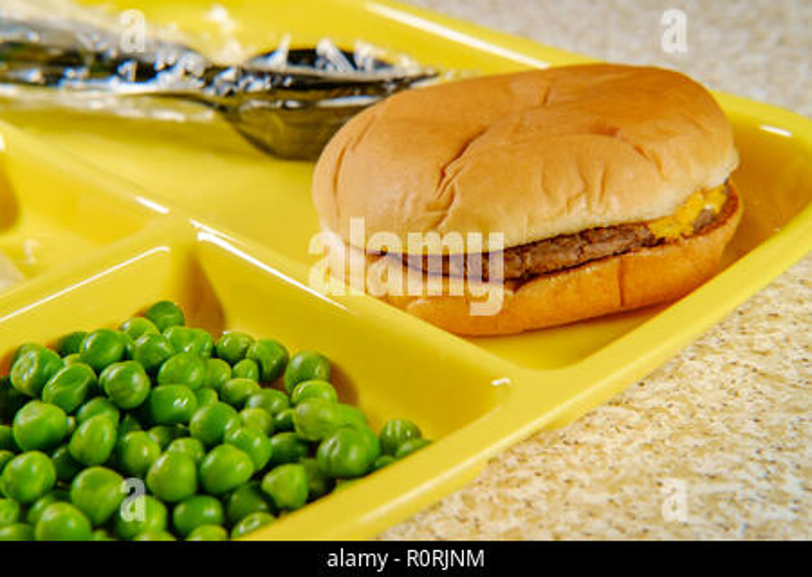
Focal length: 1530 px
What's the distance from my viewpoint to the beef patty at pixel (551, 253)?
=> 0.349 m.
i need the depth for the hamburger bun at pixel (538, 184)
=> 0.343 m.
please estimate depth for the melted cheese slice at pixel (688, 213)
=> 0.357 m.
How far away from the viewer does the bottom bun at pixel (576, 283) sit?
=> 0.350 m.
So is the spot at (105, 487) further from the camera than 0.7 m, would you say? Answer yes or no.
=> No.
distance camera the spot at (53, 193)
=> 0.410 m.
